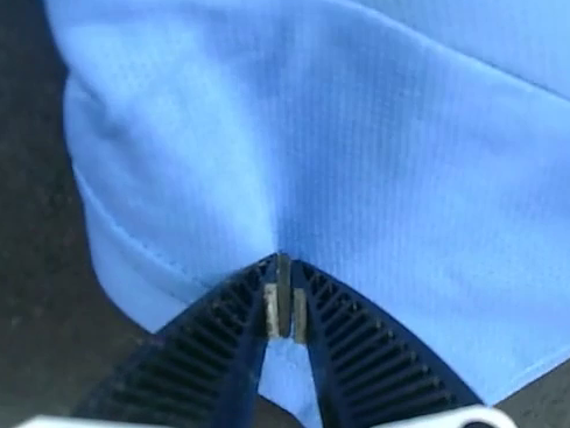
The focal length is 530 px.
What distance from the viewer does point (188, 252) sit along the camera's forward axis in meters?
0.131

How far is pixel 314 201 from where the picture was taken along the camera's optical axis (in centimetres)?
12.8

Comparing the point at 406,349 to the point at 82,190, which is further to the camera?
the point at 82,190

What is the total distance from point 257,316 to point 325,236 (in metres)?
0.030

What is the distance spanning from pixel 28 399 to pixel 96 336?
0.038 m

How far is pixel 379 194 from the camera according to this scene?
12.5 centimetres

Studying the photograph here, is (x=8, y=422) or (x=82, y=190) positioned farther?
(x=8, y=422)

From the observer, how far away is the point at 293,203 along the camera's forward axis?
0.129 meters

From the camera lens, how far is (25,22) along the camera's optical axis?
11.7 cm

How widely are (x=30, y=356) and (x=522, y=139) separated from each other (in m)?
0.148

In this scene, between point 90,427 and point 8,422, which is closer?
point 90,427

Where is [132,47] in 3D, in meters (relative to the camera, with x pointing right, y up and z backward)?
(-0.032, 0.035, -0.113)

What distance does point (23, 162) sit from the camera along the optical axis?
0.433 feet

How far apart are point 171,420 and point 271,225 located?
55 millimetres

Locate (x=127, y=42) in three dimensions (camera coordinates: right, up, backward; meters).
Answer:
(-0.033, 0.036, -0.112)

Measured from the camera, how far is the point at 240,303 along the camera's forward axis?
111 millimetres

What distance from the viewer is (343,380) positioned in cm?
9.3

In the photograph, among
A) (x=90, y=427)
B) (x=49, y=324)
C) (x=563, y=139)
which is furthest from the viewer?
(x=49, y=324)

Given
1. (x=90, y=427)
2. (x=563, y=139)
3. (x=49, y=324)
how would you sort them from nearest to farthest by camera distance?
(x=90, y=427) < (x=563, y=139) < (x=49, y=324)

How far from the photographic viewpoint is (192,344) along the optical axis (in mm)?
98

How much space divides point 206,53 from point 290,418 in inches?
4.28

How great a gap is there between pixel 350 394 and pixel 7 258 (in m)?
0.103

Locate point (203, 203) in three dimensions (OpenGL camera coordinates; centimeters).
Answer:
(-1.9, 0.2, -12.5)
